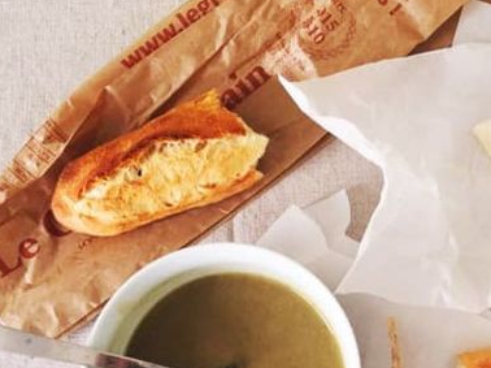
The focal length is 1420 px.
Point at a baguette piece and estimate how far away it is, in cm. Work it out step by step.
Location: (159, 170)
Opposite edges: (52, 210), (260, 134)
Size in pixels = √((260 − 52)² + (210 − 134)²) = 221 px
Physical size ≈ 11.0 cm
Depth = focal length × physical size ÷ size in pixels = 1420 × 11.0 ÷ 221 = 70.7 cm
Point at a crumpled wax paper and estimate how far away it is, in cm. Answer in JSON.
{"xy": [465, 191], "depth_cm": 72.7}
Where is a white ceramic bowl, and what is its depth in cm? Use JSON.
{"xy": [122, 332], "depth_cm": 69.3}
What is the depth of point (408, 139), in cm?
71.7
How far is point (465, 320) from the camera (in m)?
0.728
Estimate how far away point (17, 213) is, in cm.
71.4
